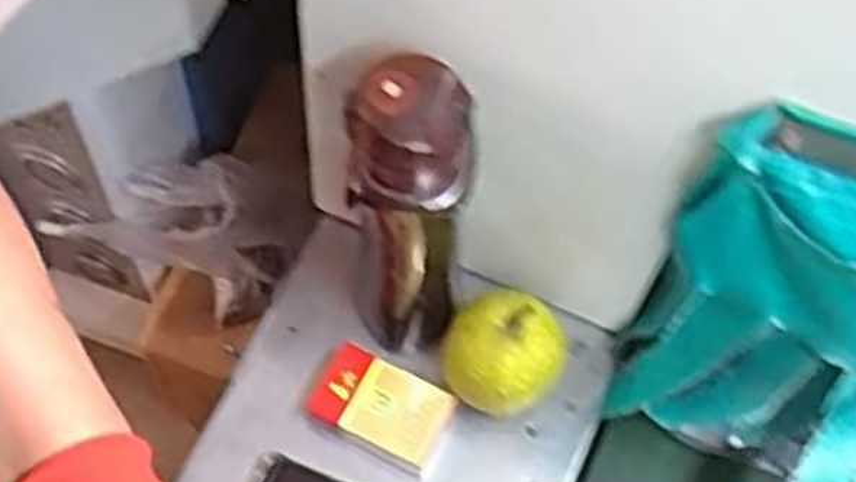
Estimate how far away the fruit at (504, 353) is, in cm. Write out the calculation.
Edges: (501, 288), (501, 418)
True size ≈ 8.6 cm
Size in pixels = 418 − 288 = 130 px
Focal length ≈ 1100 px
Depth = focal length × true size / size in pixels = 1100 × 8.6 / 130 = 72.8 cm
